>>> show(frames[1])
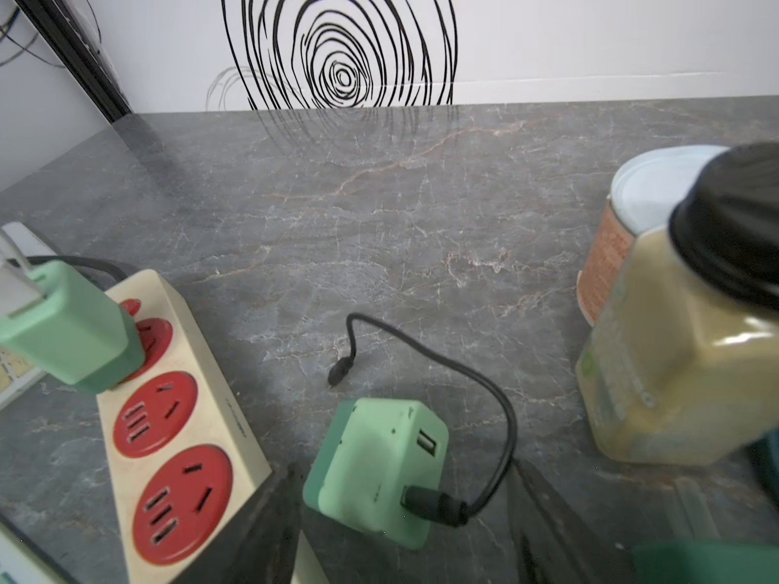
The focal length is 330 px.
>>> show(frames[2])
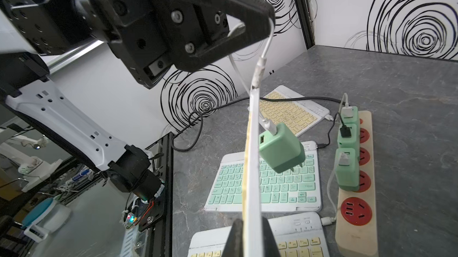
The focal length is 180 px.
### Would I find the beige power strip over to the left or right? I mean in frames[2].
Right.

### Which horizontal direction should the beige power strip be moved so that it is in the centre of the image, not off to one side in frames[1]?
Right.

